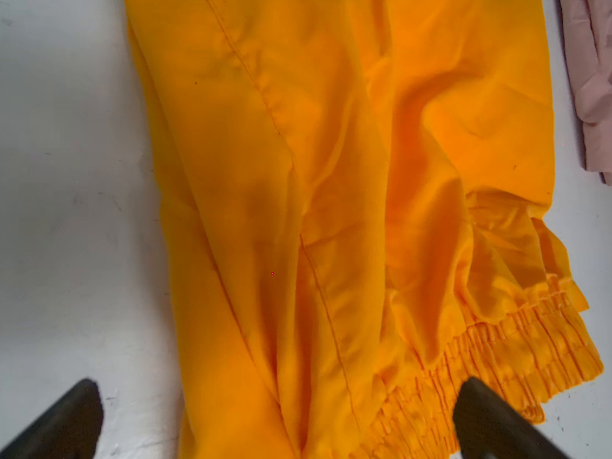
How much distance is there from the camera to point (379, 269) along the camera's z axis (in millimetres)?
166

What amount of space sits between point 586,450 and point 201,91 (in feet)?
1.396

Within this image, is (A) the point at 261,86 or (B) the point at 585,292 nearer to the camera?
(A) the point at 261,86

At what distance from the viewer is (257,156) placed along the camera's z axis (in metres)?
0.143

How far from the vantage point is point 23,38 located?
0.128 metres

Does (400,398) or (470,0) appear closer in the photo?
(400,398)

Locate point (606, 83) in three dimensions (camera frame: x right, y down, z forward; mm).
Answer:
(302, -141, 382)

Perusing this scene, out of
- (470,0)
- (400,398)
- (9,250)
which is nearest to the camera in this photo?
(9,250)

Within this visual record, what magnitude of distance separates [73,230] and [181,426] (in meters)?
0.089

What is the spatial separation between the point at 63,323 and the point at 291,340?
8.8 cm

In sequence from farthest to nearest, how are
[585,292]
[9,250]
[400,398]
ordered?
[585,292]
[400,398]
[9,250]

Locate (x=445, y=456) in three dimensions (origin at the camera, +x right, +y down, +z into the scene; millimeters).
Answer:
(71, 109, 211)

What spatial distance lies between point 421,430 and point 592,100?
0.373 m

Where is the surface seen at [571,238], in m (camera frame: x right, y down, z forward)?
(0.253, 0.005, 0.377)

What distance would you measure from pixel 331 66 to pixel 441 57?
0.298 ft

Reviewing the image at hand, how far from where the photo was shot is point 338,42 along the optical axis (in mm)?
165

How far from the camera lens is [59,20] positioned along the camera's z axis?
5.32 inches

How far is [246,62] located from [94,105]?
6.6 centimetres

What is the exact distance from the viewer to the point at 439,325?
7.74 inches

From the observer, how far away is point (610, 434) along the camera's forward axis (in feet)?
1.272

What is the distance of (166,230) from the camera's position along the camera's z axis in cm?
14.6

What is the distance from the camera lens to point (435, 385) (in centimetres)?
20.9

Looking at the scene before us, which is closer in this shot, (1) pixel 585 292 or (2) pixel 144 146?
(2) pixel 144 146
